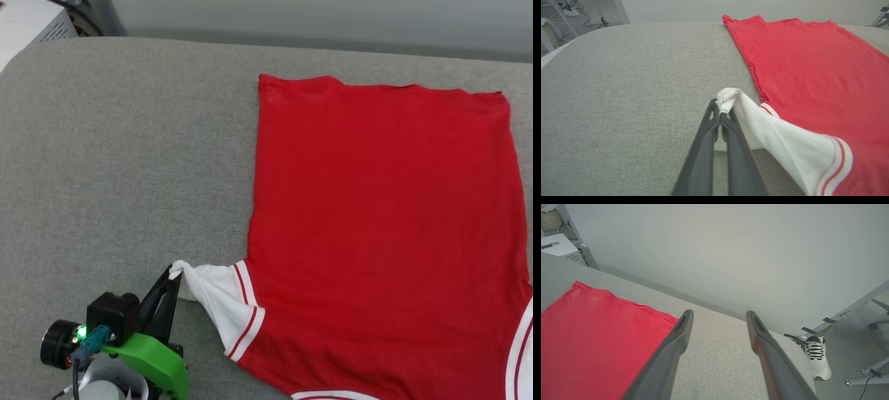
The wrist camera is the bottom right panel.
From the camera's point of view, is the surface at 780,283 or the sneaker near 815,356 farther away?
Answer:
the sneaker near 815,356
Please tell me the depth of the surface at 833,337 as seen from the camera.
Answer:
106.9 cm
So which is further, the surface at 596,259 or the surface at 857,277?
Answer:
the surface at 596,259
